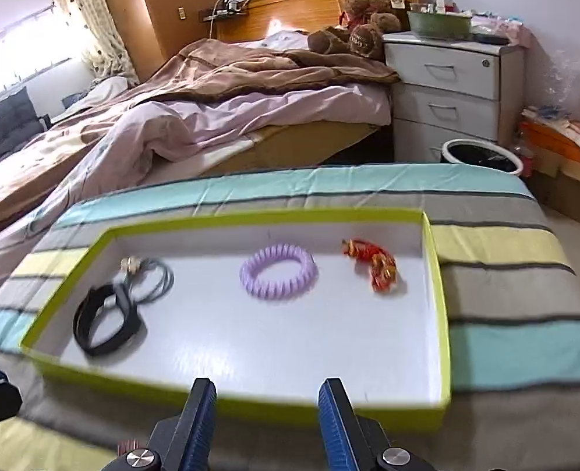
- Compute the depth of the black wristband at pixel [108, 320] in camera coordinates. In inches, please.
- 9.9 inches
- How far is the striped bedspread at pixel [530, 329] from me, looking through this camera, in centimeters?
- 18.3 centimeters
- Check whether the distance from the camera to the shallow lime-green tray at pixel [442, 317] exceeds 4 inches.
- Yes
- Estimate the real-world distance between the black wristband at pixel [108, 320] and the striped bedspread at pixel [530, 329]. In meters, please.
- 0.304 meters
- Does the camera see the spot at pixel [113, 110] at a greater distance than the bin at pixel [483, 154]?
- Yes
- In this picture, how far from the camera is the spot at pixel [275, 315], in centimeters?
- 22.9 centimeters
